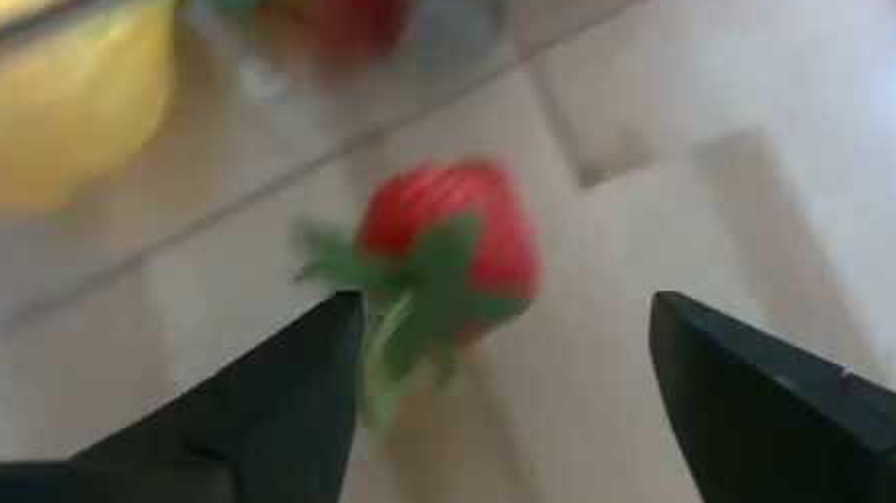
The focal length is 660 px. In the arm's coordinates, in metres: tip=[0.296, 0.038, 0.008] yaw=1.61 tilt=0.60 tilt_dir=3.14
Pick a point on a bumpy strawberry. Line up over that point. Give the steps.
Bumpy strawberry: at (448, 243)
Where the gripper would land: (516, 328)
Offset right in the image ≈ -0.014 m
Offset up in the image ≈ 0.013 m
Image right, in the arm's axes = (cos(yaw), sin(yaw)) = (cos(1.61), sin(1.61)) = (-0.039, 0.999)
Image up, in the arm's axes = (-sin(yaw), cos(yaw)) = (-0.999, -0.039)
Move = offset right × image right + offset up × image up = -0.014 × (-0.039, 0.999) + 0.013 × (-0.999, -0.039) = (-0.012, -0.014) m
Goal = tip + move = (0.296, 0.038) + (-0.012, -0.014) = (0.284, 0.024) m
Distance to move = √((-0.012)² + (-0.014)²) = 0.018 m
Lined up already (within 0.02 m)? 0.018 < 0.02, so yes
